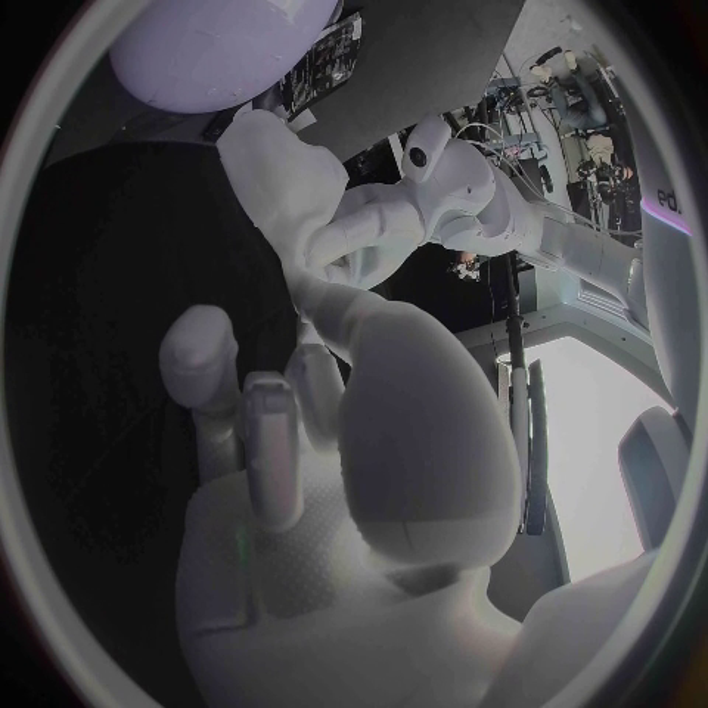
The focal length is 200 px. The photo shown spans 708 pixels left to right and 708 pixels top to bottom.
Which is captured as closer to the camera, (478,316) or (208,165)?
(208,165)

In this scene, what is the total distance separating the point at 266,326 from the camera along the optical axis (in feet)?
2.50

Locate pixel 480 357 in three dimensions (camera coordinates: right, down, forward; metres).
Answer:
(1.751, 0.048, 2.312)

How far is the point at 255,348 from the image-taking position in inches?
27.62

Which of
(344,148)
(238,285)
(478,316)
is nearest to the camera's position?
(344,148)

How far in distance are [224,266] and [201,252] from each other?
0.10 metres

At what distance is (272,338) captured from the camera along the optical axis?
2.568ft

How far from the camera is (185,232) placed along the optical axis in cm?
45.8

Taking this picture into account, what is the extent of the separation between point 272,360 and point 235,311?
0.716 feet

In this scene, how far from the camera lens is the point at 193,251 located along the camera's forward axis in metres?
0.49

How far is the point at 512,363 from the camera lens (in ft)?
1.56

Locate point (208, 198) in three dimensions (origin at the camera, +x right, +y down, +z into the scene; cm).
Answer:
(-51.5, -45.6, 53.5)

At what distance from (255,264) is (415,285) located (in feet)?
8.64

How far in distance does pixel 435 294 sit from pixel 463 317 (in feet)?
1.88

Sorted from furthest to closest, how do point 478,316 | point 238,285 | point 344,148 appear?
1. point 478,316
2. point 238,285
3. point 344,148

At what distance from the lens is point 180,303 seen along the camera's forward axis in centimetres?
44.8

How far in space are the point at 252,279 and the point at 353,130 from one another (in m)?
0.56

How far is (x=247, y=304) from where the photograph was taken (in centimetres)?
68.1

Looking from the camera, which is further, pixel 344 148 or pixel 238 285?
pixel 238 285

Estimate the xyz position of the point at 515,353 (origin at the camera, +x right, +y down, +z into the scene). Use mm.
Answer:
(512, 0, 483)

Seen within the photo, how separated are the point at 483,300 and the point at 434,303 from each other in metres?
0.80

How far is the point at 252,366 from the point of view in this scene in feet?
2.22
